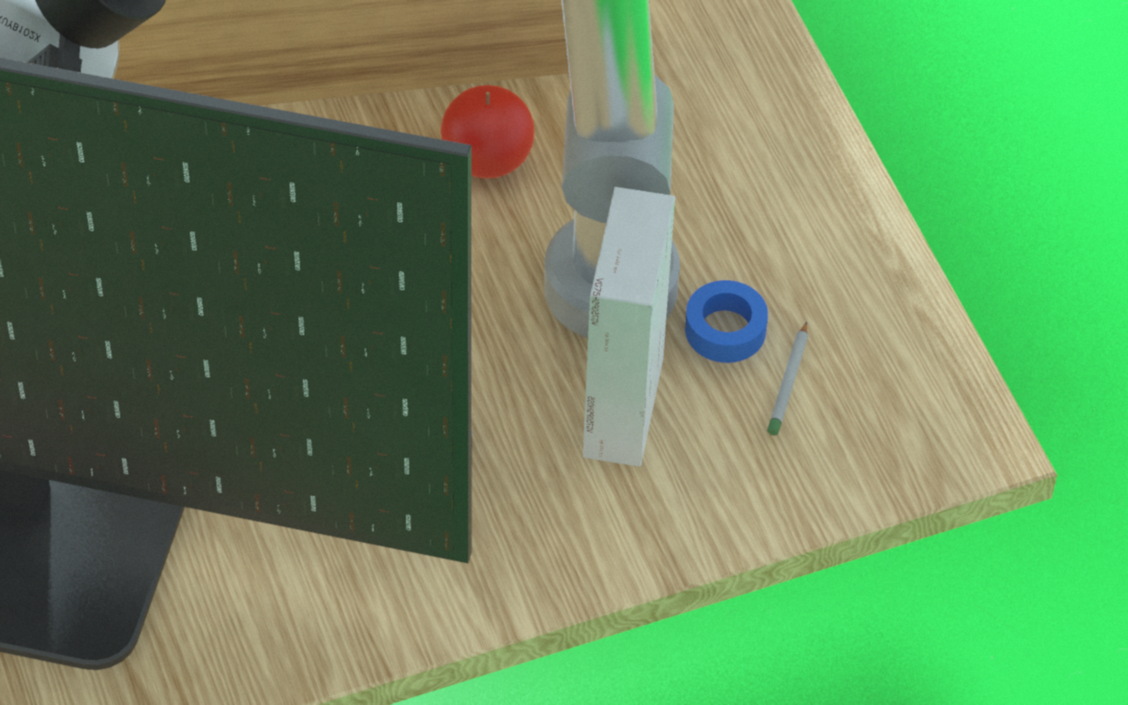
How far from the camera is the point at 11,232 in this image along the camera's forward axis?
6.117 feet

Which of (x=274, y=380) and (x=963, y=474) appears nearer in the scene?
(x=274, y=380)

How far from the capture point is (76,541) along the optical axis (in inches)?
82.95

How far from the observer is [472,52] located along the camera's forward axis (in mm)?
2324

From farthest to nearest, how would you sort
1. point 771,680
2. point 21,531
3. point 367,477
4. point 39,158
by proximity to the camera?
point 771,680 → point 21,531 → point 367,477 → point 39,158

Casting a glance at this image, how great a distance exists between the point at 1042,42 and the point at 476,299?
126.3cm

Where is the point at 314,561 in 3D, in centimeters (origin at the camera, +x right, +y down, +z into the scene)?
(-15.4, 12.9, 211.4)

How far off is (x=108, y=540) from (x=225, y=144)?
0.423 m

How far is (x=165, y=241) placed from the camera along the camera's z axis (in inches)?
72.46

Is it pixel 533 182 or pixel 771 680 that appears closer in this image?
pixel 533 182

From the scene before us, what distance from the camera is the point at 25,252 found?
1.877m

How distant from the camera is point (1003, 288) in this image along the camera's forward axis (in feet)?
10.405

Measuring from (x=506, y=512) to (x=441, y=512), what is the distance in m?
0.154

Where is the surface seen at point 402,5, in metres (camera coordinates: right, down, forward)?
(-0.107, -0.230, 2.276)

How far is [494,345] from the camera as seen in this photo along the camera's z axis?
221.6 cm

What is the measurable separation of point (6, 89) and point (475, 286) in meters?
0.538

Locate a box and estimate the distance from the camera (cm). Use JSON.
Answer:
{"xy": [627, 325], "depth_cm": 204.7}

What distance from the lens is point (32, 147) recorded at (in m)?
1.801
